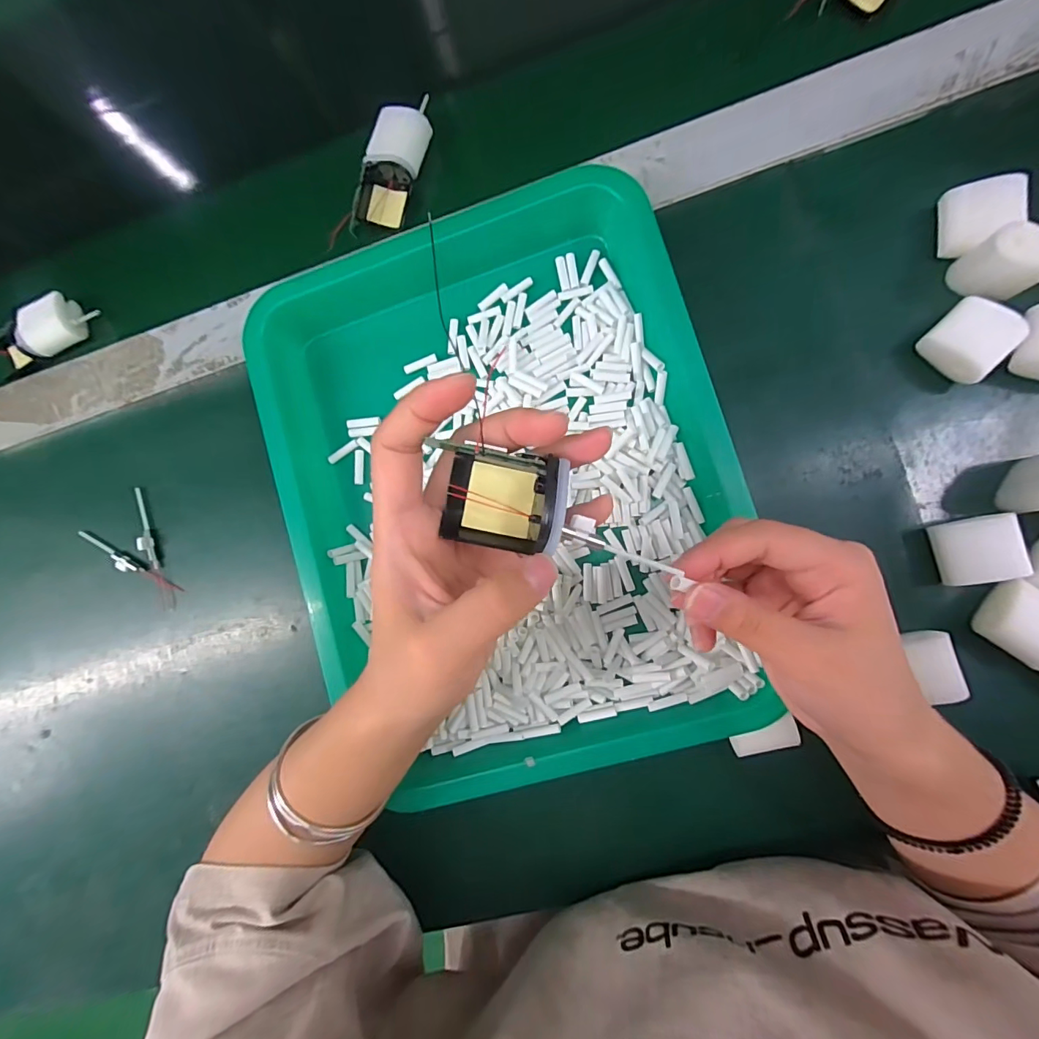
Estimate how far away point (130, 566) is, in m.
0.326
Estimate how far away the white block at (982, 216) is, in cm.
25.9
